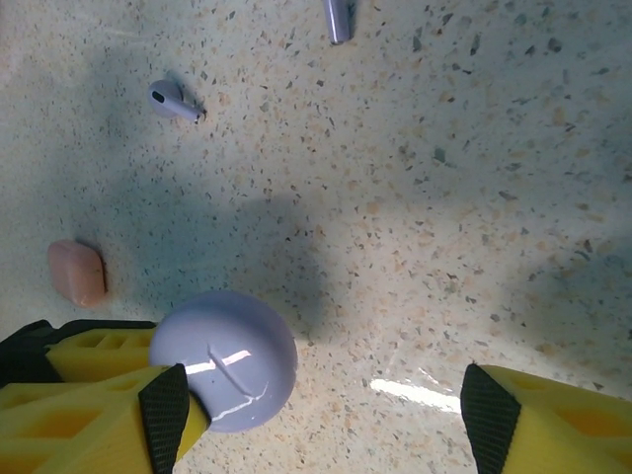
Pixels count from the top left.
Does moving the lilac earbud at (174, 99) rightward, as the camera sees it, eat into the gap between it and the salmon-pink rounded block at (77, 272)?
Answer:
no
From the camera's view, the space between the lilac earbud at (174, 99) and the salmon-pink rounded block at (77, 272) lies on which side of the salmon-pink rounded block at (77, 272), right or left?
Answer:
right
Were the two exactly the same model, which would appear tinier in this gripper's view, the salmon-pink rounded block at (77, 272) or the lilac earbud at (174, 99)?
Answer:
the salmon-pink rounded block
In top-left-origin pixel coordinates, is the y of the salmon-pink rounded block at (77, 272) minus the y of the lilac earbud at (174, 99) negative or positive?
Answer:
positive
